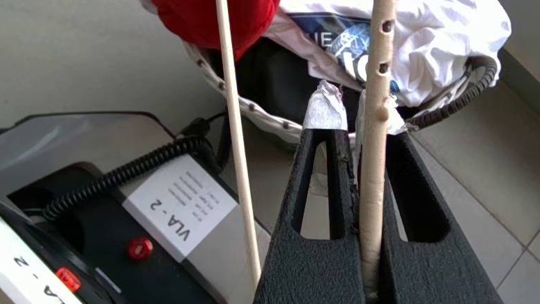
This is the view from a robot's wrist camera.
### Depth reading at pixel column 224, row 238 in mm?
around 572 mm

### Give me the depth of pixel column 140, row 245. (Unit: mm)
around 564 mm

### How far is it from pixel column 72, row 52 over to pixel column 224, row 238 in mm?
around 506 mm

